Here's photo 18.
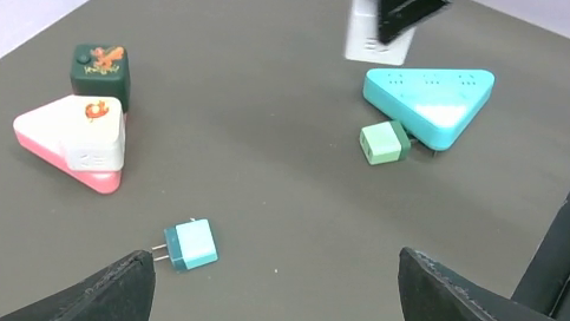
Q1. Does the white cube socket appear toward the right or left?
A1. left

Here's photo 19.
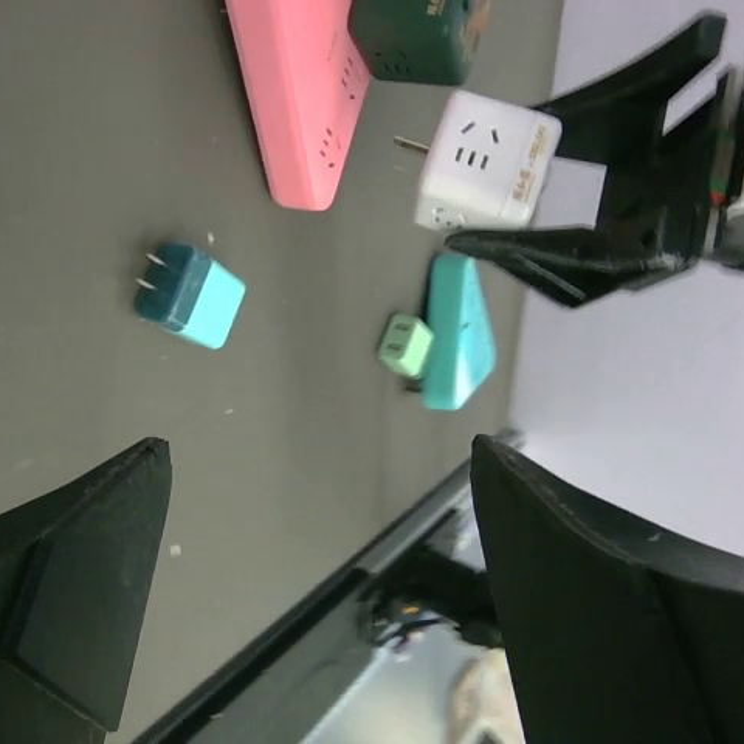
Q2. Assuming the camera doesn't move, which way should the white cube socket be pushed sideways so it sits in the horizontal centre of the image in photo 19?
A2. left

